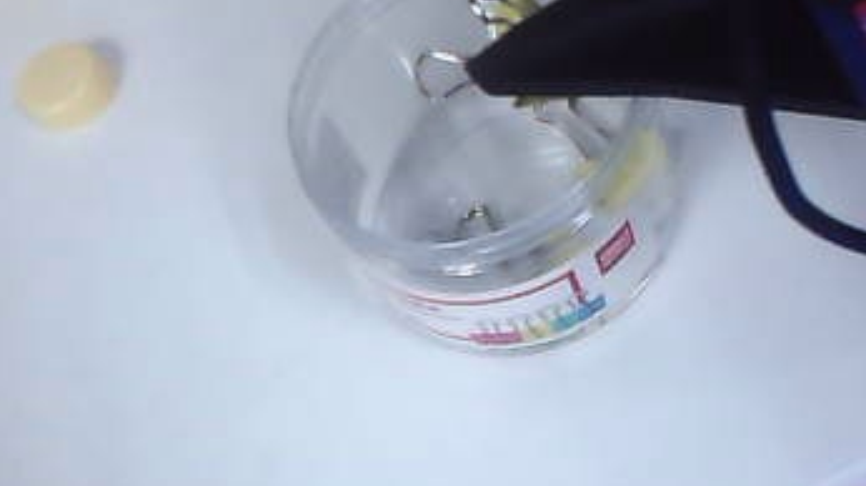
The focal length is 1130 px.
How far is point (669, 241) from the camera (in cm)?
33.7
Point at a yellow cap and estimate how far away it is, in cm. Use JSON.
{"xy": [71, 81], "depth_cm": 42.0}
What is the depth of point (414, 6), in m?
0.330
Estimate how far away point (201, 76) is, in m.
0.420
